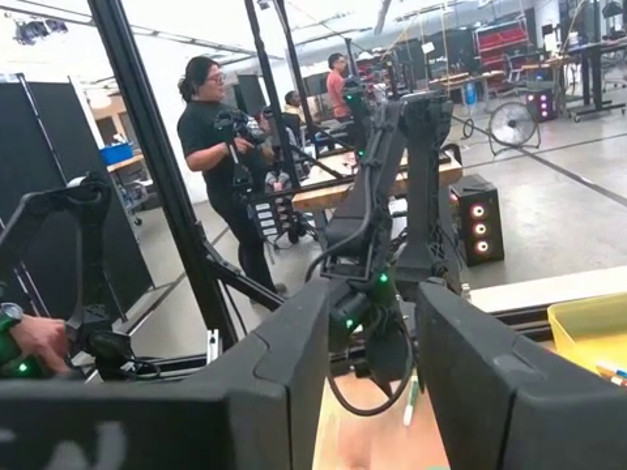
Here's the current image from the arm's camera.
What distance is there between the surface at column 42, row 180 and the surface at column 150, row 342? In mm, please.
About 1157 mm.
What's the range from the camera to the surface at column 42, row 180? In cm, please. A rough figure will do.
The depth is 253 cm.
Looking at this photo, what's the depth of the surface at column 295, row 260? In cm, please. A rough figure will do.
333 cm from the camera.
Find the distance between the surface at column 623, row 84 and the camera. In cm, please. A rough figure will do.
Its depth is about 501 cm.
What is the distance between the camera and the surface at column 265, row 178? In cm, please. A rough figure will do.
Maybe 209 cm.
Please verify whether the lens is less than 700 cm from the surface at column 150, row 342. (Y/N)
Y
